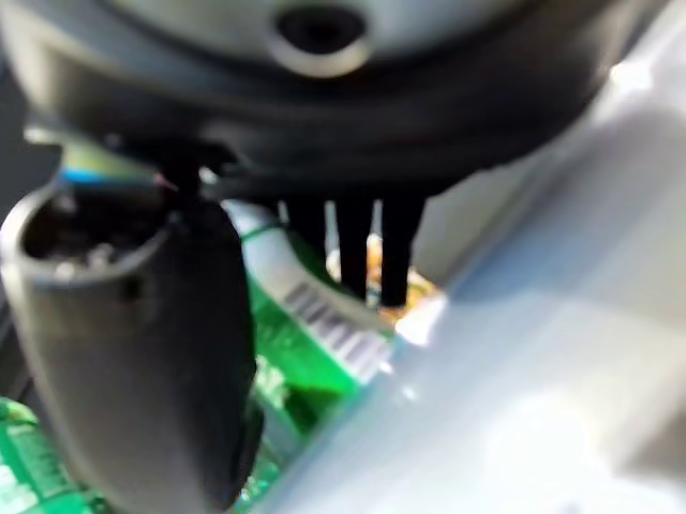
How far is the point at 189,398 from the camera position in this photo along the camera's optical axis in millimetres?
71

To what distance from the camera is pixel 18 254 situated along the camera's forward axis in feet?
0.200

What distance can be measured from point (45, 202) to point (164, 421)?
0.051 metres

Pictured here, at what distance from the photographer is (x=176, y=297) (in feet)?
0.223

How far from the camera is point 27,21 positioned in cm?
4.7

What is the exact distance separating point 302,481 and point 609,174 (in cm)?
13.6

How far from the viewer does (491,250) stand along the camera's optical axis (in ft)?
0.354

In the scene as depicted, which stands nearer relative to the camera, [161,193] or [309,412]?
[161,193]

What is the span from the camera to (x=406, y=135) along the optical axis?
0.207 ft

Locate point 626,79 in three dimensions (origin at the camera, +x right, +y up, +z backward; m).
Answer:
(0.103, 0.067, -0.114)

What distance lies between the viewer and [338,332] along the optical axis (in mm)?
97

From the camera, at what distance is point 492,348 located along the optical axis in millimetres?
97

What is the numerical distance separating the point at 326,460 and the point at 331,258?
0.084 meters

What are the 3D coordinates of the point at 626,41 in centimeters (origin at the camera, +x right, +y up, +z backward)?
(12.3, 9.8, -13.6)

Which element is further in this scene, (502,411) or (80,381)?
(502,411)

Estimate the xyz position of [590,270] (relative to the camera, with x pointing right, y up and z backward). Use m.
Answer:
(0.103, -0.001, -0.134)

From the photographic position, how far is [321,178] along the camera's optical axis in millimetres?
75

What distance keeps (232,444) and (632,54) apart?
0.664 ft

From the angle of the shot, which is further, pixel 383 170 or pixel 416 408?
pixel 416 408

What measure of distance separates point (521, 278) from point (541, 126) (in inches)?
2.15

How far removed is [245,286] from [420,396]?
6.0cm
